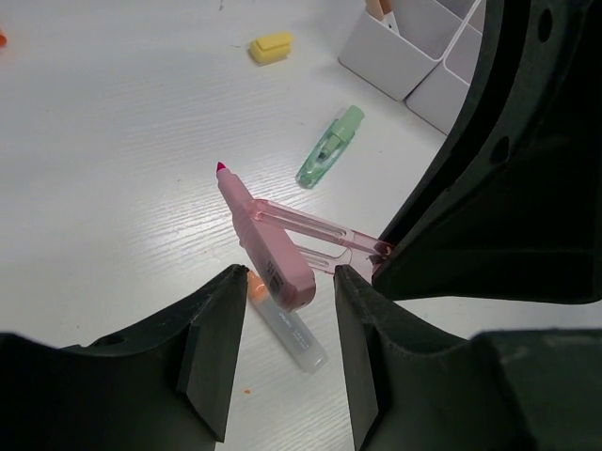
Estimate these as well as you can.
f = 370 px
The 3D distance between the point at (85, 101) and the point at (222, 56) comes to 14 centimeters.
Seen from the camera, the point at (364, 413) lies at a depth of 8 centimeters.
From the point at (179, 70) to the point at (364, 413) it is 35 centimeters.
The picture puts the point at (84, 333) at a depth of 26 centimeters.
As the crow flies, the point at (84, 333) to the point at (155, 85) is 22 centimeters.
Of the point at (222, 56) and the point at (102, 98), the lower depth value goes to the point at (102, 98).
From where the picture was taken, the point at (85, 101) is about 31 centimeters away.
